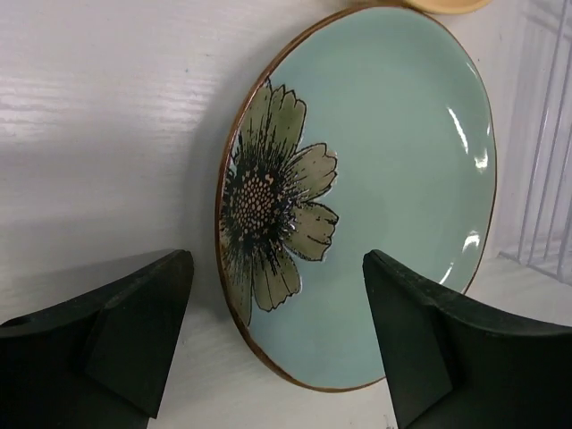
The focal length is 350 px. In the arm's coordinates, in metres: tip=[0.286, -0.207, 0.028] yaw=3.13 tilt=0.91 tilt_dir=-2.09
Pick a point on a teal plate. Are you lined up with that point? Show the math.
Teal plate: at (360, 149)
Where the gripper would land, going straight down: (264, 253)
Gap right in the image ≈ 0.064 m
Gap up in the image ≈ 0.049 m
Image right, in the arm's axes = (cos(yaw), sin(yaw)) = (cos(3.13), sin(3.13)) = (-1.000, 0.012)
Image up, in the arm's axes = (-sin(yaw), cos(yaw)) = (-0.012, -1.000)
Move = gap right × image right + gap up × image up = 0.064 × (-1.000, 0.012) + 0.049 × (-0.012, -1.000) = (-0.065, -0.048) m
Goal = tip + move = (0.286, -0.207) + (-0.065, -0.048) = (0.221, -0.255) m
Distance to move = √((-0.065)² + (-0.048)²) = 0.081 m
Lined up (within 0.02 m)? 0.081 ≥ 0.02, so no
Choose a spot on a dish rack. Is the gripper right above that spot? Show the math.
Dish rack: at (534, 222)
Where the gripper would land, going straight down: (264, 253)
Gap right in the image ≈ 0.285 m
Gap up in the image ≈ -0.010 m (as if seen from straight overhead; perspective puts the point's pixel above the landing spot)
Image right, in the arm's axes = (cos(yaw), sin(yaw)) = (cos(3.13), sin(3.13)) = (-1.000, 0.012)
Image up, in the arm's axes = (-sin(yaw), cos(yaw)) = (-0.012, -1.000)
Move = gap right × image right + gap up × image up = 0.285 × (-1.000, 0.012) + (-0.010) × (-0.012, -1.000) = (-0.285, 0.013) m
Goal = tip + move = (0.286, -0.207) + (-0.285, 0.013) = (0.001, -0.194) m
Distance to move = √((-0.285)² + 0.013²) = 0.285 m
Lined up (within 0.02 m)? 0.285 ≥ 0.02, so no
